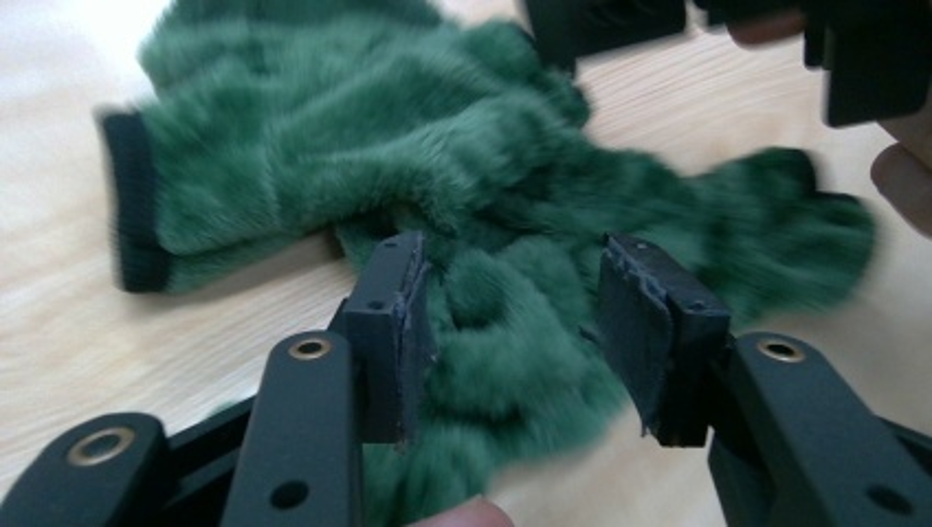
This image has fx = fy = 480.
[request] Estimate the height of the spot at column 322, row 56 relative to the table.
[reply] roughly 1.2 in
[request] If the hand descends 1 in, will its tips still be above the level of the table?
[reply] yes
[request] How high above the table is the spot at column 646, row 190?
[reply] roughly 0.9 in
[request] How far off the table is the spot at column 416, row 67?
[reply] roughly 1.4 in
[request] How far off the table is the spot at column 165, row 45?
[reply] roughly 1.0 in
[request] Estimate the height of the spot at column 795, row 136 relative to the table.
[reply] roughly 0.0 in
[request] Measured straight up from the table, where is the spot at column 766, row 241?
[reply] roughly 0.6 in
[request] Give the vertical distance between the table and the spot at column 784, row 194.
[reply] roughly 0.9 in
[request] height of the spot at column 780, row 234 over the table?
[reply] roughly 0.7 in
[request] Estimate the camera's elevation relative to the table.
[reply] roughly 5.3 in
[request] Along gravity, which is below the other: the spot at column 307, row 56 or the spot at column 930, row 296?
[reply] the spot at column 930, row 296
